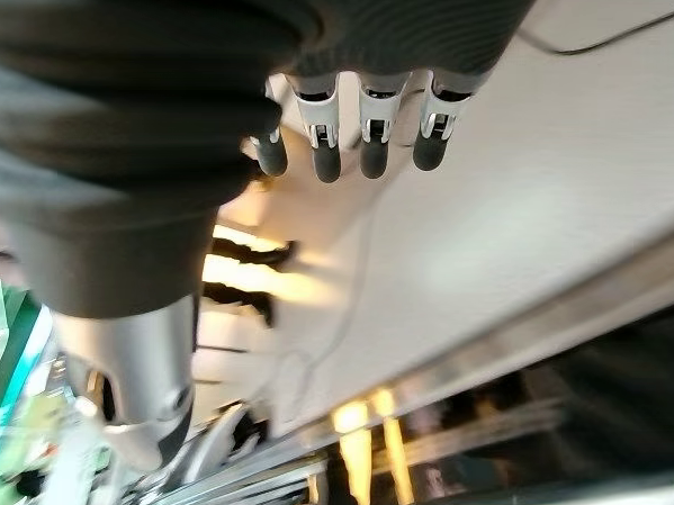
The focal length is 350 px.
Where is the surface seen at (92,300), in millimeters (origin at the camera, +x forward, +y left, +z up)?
(68, 47, -9)

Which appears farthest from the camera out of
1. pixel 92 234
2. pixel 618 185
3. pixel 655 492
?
pixel 618 185

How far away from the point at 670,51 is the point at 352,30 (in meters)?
0.182

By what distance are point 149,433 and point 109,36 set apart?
0.350ft

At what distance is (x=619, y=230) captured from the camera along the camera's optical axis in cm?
16.4

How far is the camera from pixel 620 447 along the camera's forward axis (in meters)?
0.136

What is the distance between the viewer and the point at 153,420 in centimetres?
10.1

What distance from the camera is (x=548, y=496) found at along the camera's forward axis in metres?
0.144

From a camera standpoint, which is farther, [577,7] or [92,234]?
[577,7]

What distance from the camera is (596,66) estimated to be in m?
0.187

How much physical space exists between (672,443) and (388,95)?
0.158 metres

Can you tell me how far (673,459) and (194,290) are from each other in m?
0.168

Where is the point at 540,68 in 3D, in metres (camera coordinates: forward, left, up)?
(0.213, -0.118, 0.107)

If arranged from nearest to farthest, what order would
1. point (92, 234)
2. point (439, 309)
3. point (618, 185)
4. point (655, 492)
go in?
point (92, 234) < point (655, 492) < point (618, 185) < point (439, 309)

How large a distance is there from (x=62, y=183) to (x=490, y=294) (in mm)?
211

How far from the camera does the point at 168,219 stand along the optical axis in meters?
0.061

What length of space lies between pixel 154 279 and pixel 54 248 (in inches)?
0.65

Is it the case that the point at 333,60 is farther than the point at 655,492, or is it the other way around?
the point at 655,492

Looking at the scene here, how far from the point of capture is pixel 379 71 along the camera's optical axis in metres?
0.080

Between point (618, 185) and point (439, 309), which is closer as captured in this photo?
point (618, 185)

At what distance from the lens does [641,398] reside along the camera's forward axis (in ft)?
0.446

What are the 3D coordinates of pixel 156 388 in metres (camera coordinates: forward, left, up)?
(0.093, 0.048, -0.036)

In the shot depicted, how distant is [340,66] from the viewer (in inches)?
3.02
